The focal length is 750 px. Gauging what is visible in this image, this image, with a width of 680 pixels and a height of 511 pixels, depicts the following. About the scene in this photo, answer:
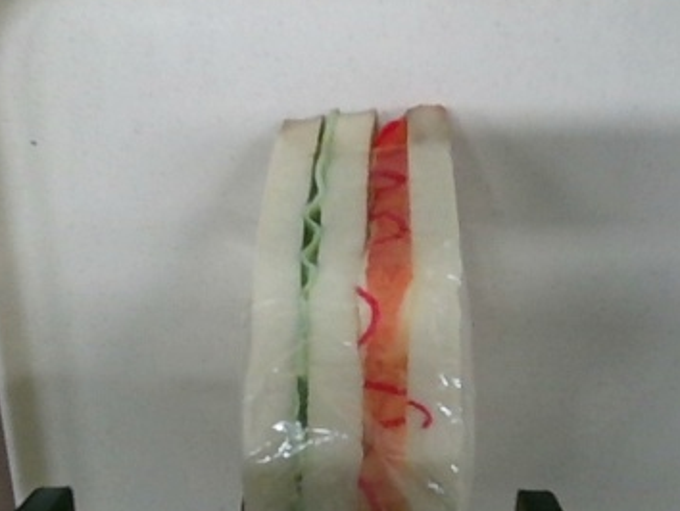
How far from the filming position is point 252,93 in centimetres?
21.3

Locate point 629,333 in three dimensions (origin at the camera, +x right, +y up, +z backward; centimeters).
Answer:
(8.8, -2.4, -22.3)

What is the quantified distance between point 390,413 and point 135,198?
109mm

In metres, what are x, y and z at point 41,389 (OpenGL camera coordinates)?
(-0.097, -0.044, -0.244)

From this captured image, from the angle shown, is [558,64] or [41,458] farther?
[41,458]

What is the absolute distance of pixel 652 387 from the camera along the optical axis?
0.227 meters

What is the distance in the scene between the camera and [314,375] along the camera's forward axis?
165 millimetres

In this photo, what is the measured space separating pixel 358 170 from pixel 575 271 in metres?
0.073

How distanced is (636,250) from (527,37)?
0.070 metres

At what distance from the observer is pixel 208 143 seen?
218 mm

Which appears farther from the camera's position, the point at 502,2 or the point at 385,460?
the point at 502,2

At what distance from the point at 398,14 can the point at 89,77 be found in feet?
0.295

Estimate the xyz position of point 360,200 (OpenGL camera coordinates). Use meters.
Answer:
(0.005, 0.014, -0.193)

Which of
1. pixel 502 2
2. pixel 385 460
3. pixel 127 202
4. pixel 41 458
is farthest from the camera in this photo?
pixel 41 458

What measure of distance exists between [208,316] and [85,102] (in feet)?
0.239

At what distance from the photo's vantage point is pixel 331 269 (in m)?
0.181

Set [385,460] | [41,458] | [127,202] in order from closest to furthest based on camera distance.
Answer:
[385,460] < [127,202] < [41,458]

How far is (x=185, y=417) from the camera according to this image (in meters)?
0.244

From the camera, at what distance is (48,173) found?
0.225 m

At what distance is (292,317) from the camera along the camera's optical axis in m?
0.174

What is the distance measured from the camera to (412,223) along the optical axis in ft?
0.612

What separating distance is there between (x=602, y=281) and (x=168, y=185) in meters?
0.132

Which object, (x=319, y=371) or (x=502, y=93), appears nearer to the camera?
(x=319, y=371)
